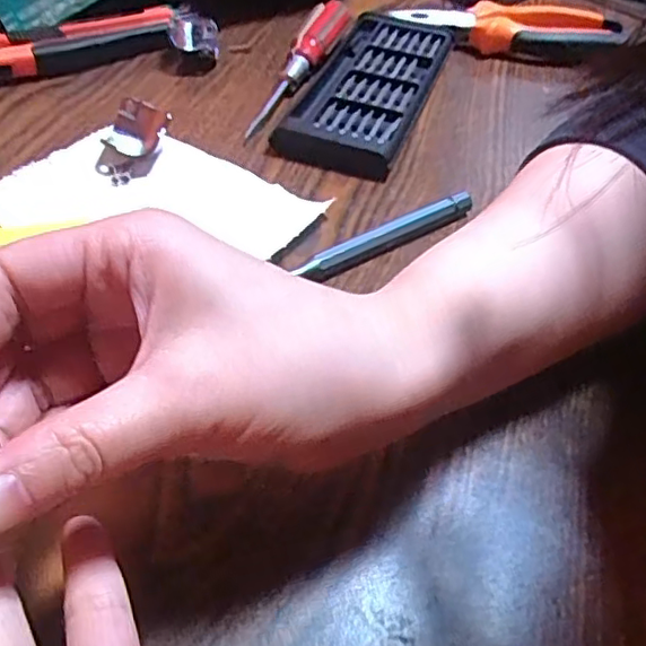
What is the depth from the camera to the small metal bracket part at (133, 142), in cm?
34.7
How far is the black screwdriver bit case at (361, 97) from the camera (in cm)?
40.3
